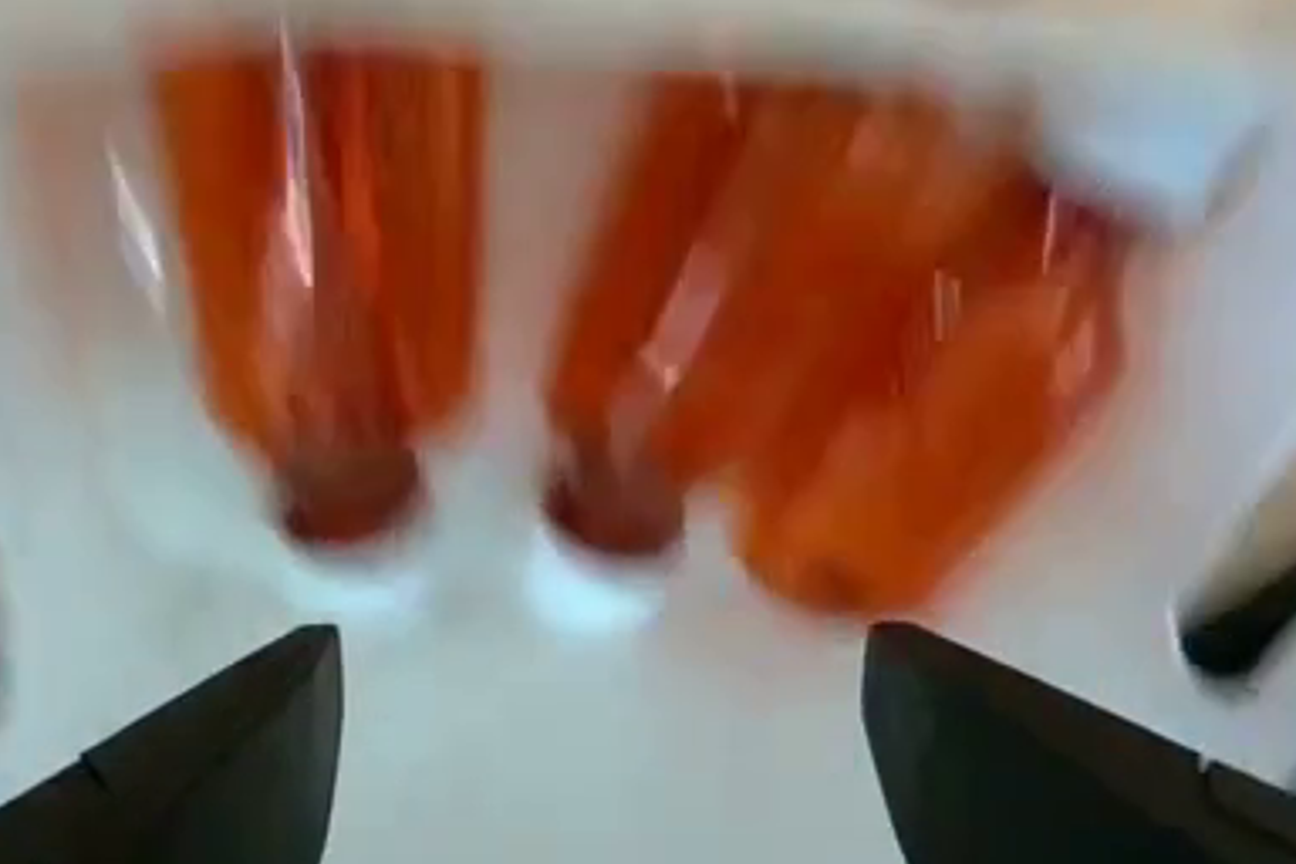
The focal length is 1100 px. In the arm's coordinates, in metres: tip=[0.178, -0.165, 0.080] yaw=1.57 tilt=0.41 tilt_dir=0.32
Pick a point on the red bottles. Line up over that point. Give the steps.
Red bottles: pixel (602, 295)
Where the gripper would land: (498, 216)
Gap right in the image ≈ 0.016 m
Gap up in the image ≈ -0.012 m
Image right, in the arm's axes = (cos(yaw), sin(yaw)) = (cos(1.57), sin(1.57)) = (0.001, 1.000)
Image up, in the arm's axes = (-sin(yaw), cos(yaw)) = (-1.000, 0.001)
Move = gap right × image right + gap up × image up = 0.016 × (0.001, 1.000) + (-0.012) × (-1.000, 0.001) = (0.012, 0.016) m
Goal = tip + move = (0.178, -0.165) + (0.012, 0.016) = (0.190, -0.149) m
Distance to move = √(0.012² + 0.016²) = 0.02000 m
Lined up already (within 0.02 m)? 0.02000 ≥ 0.02, so no
